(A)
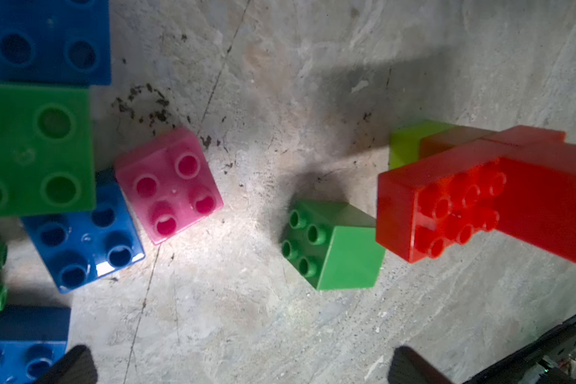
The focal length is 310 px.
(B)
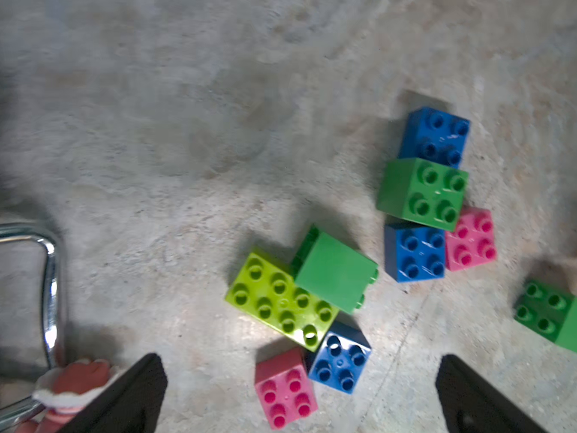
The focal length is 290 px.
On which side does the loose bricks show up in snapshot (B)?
Right.
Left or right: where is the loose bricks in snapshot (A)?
Left.
